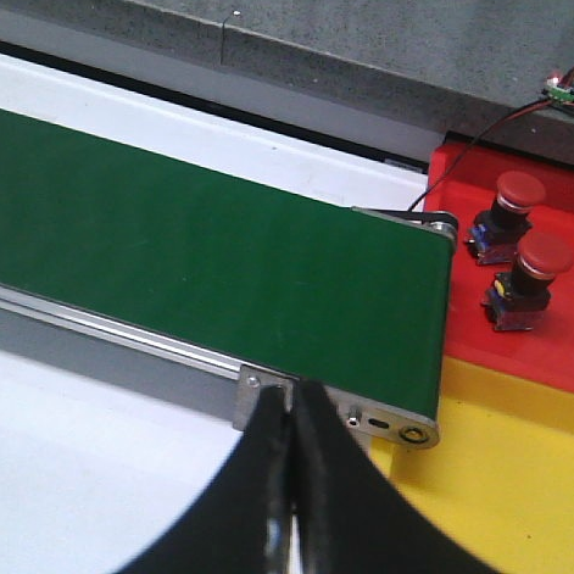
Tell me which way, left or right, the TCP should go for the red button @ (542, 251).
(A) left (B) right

(B)

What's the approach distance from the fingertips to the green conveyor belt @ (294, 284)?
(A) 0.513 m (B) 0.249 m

(B)

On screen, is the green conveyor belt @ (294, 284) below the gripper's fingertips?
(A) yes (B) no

(B)

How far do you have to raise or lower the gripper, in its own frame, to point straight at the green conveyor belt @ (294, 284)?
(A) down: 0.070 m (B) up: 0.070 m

(A)

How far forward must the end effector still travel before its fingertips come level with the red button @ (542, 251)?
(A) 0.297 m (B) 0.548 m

(A)

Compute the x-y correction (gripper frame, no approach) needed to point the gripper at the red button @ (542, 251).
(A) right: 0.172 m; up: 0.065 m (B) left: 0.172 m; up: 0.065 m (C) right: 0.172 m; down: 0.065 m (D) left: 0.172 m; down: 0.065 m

(C)

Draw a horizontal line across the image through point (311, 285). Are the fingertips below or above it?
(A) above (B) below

(B)

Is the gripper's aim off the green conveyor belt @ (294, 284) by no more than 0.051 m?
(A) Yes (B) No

(B)

